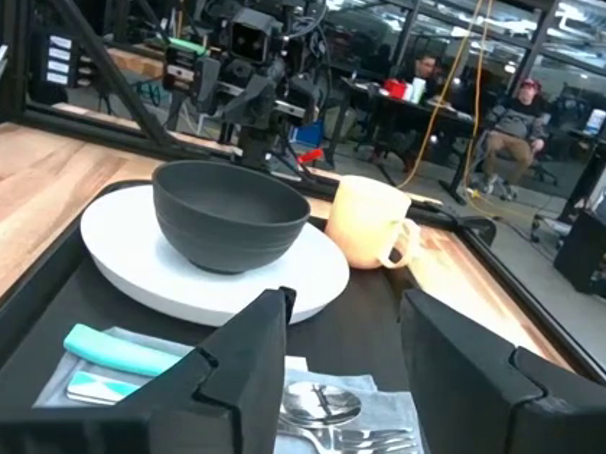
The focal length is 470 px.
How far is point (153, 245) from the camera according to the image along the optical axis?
1.451 feet

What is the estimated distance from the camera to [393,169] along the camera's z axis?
4082 mm

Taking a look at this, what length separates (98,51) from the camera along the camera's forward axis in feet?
2.247

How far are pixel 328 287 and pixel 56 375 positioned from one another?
0.762ft

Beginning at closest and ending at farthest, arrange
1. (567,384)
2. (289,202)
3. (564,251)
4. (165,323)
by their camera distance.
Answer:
(567,384) < (165,323) < (289,202) < (564,251)

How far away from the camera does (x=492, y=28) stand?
385.7 cm

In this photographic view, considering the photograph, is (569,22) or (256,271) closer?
(256,271)

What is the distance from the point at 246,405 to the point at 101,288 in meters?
0.349

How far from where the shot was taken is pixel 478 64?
12.924 ft

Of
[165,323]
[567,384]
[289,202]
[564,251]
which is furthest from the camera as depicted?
[564,251]

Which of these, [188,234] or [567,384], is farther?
[188,234]

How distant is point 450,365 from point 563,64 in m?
4.672

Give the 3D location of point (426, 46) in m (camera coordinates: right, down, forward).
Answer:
(1.015, -1.481, 3.880)

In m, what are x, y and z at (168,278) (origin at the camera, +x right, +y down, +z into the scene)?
(-0.115, 0.044, 0.401)

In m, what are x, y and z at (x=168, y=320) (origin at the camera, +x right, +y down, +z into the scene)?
(-0.105, 0.073, 0.366)

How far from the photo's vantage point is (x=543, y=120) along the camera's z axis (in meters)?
4.065

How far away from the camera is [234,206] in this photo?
19.44 inches

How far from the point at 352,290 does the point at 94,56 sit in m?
0.511

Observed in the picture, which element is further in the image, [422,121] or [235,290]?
[422,121]

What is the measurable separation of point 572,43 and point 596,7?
330 mm

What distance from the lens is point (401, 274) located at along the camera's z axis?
541 millimetres

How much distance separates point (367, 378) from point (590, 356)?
0.261m

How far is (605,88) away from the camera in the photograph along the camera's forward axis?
400.1 centimetres
